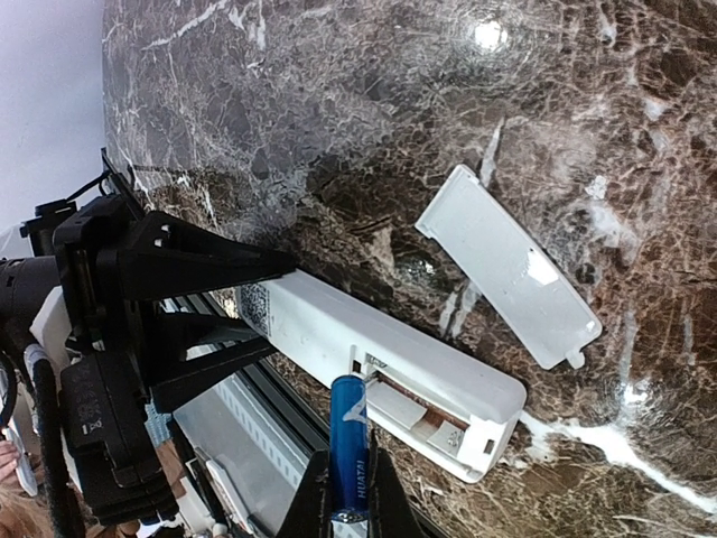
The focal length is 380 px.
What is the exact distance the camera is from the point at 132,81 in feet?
1.071

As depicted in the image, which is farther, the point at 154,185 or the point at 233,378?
the point at 154,185

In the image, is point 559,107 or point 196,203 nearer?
point 559,107

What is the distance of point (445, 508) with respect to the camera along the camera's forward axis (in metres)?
0.157

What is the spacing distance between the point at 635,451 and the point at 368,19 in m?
0.163

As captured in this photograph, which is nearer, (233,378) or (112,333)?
(112,333)

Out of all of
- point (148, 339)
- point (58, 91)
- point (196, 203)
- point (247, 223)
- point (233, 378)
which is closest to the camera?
point (148, 339)

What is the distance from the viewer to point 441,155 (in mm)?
110

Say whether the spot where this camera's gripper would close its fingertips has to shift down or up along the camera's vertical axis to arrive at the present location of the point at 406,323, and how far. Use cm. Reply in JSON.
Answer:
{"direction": "up", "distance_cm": 3.2}

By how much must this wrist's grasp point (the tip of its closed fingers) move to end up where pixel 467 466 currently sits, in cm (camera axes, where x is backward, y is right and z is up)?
(-1.7, 3.9, -1.3)

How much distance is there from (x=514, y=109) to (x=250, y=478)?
1.480ft

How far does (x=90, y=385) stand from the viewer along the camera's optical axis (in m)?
0.090

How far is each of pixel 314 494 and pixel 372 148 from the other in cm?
10.8

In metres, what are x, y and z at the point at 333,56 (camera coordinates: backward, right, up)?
(-0.128, -0.006, 0.080)

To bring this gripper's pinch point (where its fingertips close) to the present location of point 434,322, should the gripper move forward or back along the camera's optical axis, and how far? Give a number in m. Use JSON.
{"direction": "forward", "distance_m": 0.039}

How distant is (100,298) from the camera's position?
133 millimetres

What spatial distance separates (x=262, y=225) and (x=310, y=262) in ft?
0.139

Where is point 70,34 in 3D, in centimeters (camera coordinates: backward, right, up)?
(-40.1, -42.4, 35.9)

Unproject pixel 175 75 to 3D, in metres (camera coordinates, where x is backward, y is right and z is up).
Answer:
(-0.239, -0.128, 0.143)

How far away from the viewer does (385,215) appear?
0.134m

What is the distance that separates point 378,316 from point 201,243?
3.69 inches

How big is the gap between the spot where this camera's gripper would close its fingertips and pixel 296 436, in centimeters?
18.1

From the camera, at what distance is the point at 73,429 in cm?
7.5

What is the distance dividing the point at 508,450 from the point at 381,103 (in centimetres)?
13.0

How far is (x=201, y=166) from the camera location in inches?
9.49

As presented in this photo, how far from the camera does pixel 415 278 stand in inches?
5.23

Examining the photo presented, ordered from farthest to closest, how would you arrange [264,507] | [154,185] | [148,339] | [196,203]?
[264,507], [154,185], [196,203], [148,339]
